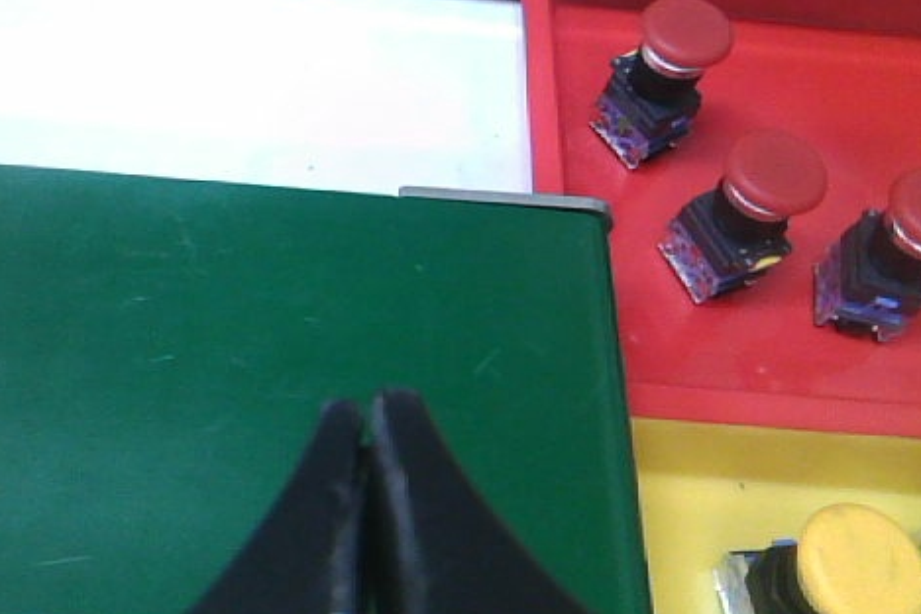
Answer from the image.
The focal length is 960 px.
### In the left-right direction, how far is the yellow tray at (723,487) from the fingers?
right 0.133 m

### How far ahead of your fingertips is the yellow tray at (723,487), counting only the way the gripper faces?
0.212 m

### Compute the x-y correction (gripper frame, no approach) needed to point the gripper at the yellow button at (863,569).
right 0.141 m / down 0.125 m

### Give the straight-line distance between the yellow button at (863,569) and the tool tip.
0.229 m

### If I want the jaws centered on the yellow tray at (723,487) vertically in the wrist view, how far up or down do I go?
down 0.158 m

